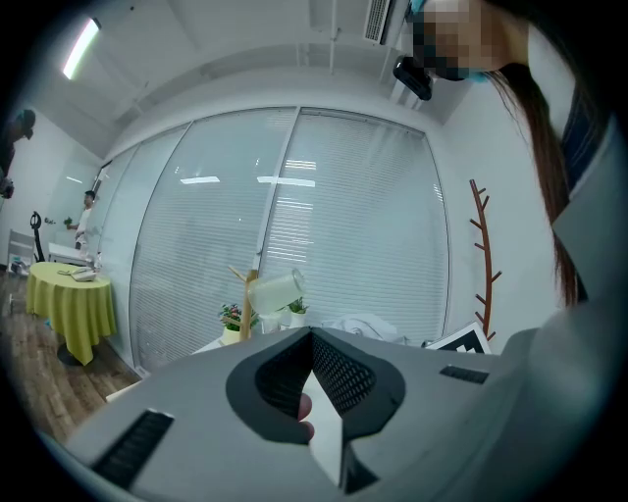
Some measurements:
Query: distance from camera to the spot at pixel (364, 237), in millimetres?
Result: 731
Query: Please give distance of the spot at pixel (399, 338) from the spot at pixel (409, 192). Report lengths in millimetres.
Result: 804
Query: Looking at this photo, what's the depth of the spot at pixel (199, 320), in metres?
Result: 0.642
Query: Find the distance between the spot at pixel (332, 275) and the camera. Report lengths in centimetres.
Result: 70.2
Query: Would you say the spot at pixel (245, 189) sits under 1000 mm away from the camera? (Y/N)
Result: Y.
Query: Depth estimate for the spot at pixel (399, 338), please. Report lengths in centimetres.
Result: 48.8
